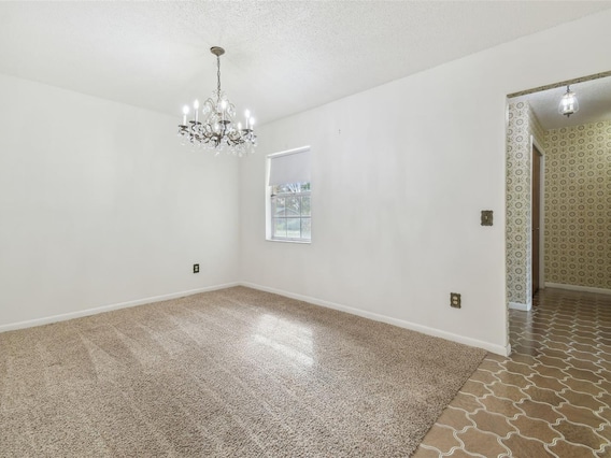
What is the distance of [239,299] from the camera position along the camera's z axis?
13.7 feet

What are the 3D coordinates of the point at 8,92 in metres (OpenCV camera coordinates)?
(-2.92, -1.34, 3.05)

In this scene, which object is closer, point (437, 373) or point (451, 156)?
point (437, 373)

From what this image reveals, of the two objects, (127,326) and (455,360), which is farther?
(127,326)

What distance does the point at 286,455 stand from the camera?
1.44 metres

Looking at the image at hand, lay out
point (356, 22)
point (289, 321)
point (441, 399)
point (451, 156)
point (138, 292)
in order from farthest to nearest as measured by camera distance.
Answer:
point (138, 292) > point (289, 321) > point (451, 156) > point (356, 22) > point (441, 399)

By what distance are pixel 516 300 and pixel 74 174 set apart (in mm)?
5389

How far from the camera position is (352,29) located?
2309 millimetres

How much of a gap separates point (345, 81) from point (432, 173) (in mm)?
1295

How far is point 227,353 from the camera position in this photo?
2.55m

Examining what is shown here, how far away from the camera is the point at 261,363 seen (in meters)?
2.36

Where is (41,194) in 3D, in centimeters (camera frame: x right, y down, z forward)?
(-277, -37, 325)

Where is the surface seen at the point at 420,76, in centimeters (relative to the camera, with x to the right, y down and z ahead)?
(110, -146, 296)

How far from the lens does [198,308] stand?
3798 millimetres

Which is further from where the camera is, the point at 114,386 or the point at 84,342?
the point at 84,342

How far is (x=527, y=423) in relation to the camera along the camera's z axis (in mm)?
1660

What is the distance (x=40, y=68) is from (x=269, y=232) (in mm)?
3077

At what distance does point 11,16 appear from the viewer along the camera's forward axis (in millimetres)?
2169

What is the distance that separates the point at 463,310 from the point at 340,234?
4.95 feet

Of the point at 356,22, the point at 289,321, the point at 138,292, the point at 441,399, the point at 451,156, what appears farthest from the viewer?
the point at 138,292

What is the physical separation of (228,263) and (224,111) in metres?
2.85

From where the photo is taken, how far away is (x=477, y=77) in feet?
8.61

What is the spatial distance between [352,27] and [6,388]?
3.42m
